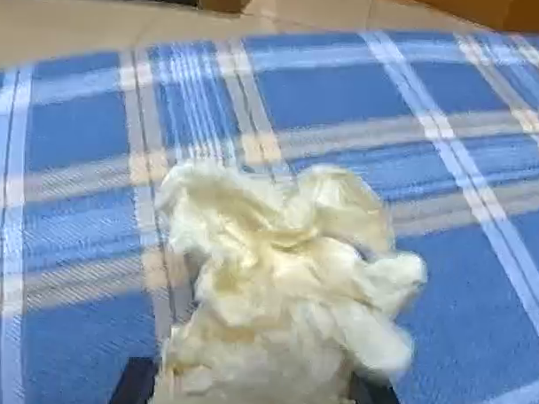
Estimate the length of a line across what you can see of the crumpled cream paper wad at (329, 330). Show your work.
Real size ≈ 4.3 cm
Edges: (182, 320), (410, 336)
Apparent size = √((410 − 182)² + (336 − 320)²) = 229 px
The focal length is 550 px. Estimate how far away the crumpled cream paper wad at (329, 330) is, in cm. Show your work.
Depth = focal length × real size / apparent size = 550 × 4.3 / 229 = 10.3 cm
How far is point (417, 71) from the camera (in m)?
0.215
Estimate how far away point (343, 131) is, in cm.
18.7
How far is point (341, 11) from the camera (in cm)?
130.9
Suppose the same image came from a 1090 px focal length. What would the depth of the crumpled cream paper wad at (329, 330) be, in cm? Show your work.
Depth = focal length × real size / apparent size = 1090 × 4.3 / 229 = 20.5 cm
